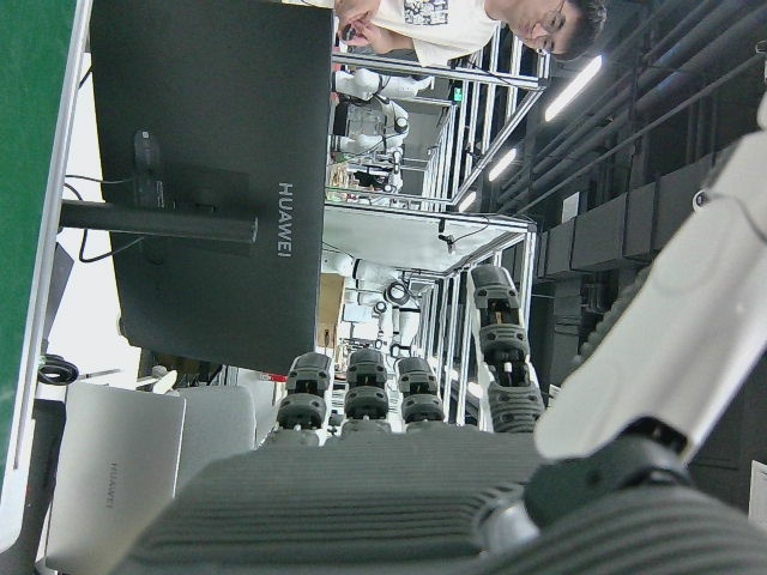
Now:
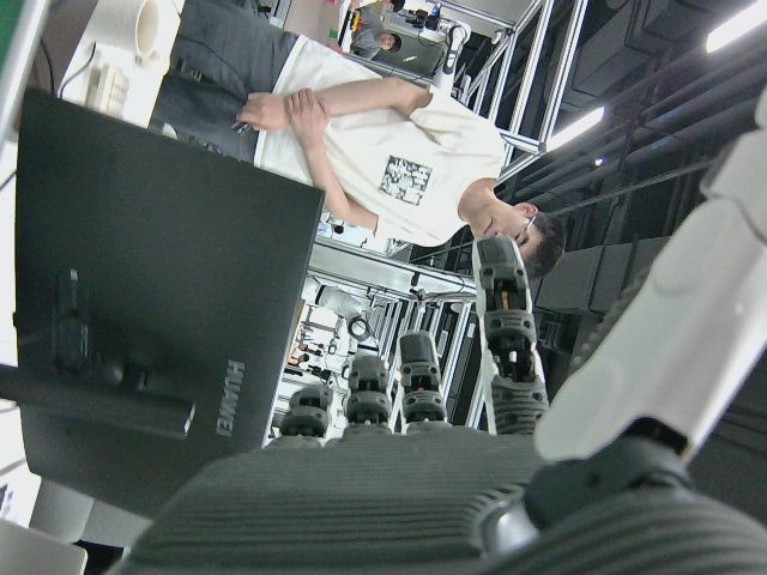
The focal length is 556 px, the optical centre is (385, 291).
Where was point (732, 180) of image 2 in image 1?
on the gripper
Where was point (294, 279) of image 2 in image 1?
[321, 93]
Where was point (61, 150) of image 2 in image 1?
[123, 22]
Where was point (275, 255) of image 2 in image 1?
[302, 74]
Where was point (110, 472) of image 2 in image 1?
[196, 325]
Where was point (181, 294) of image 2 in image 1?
[232, 128]
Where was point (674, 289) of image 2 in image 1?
on the gripper
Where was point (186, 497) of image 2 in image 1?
on the gripper
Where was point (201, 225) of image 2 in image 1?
[240, 60]
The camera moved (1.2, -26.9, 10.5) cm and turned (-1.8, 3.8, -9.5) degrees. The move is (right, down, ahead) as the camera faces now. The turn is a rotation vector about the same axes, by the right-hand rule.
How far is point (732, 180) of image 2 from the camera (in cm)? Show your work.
Same point in image 1: it moves with the camera, so can't triangulate
Estimated depth ≈ 7.8 cm
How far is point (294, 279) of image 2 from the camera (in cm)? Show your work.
Same point in image 1: (321, 93)
Lens distortion: small
Without the rotation = (321, 93) rotated by (1.8, -3.8, 9.5) degrees = (318, 60)
Parallax in y = 60 - 279 = -219 px
Pixels from centre = 60 - 291 = -231 px
Depth = (focal length * move down - pixels from centre * move ahead) / parallax = (556 * (-26.9) - (-231) * 10.5) / (-219) = (-14956.4 - (-2425.5)) / (-219) = -12530.9 / (-219) = 57.2 cm
